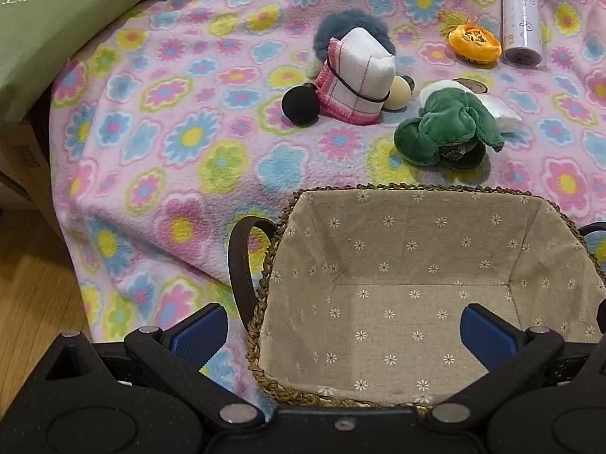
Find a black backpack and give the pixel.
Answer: Black backpack not found
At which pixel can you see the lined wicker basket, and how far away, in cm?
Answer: 555,210, 27.7 cm
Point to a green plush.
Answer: 445,128
